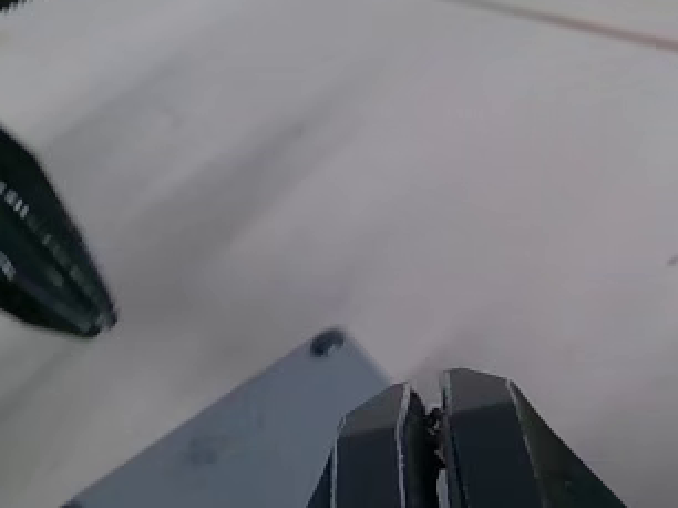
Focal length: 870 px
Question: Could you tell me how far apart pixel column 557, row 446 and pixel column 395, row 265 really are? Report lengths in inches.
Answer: 7.1

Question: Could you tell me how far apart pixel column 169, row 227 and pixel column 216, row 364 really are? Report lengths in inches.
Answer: 2.9

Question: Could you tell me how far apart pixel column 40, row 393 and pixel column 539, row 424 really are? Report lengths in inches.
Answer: 8.3

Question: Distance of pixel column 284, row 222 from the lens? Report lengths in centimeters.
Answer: 28.9

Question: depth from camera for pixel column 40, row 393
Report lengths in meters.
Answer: 0.259

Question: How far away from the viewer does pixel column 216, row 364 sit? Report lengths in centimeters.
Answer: 24.6

